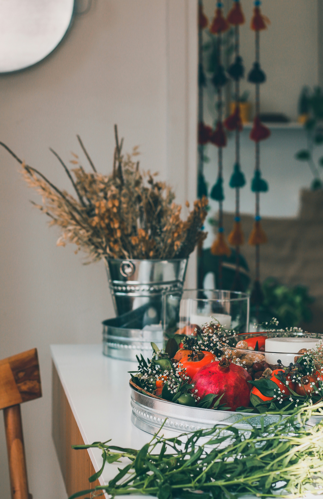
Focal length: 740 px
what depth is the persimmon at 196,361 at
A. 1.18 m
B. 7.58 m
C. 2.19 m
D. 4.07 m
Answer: A
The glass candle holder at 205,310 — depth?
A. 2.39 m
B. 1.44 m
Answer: B
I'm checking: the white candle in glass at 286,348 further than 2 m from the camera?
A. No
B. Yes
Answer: A
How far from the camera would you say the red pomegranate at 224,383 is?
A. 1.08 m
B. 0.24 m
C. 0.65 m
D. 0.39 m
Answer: A
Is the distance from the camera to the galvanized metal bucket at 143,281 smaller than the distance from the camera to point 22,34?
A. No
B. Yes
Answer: B
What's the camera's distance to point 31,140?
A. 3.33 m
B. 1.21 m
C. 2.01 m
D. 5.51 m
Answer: C
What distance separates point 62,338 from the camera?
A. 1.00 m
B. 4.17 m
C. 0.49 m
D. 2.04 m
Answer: D
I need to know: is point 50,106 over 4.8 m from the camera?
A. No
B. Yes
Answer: A
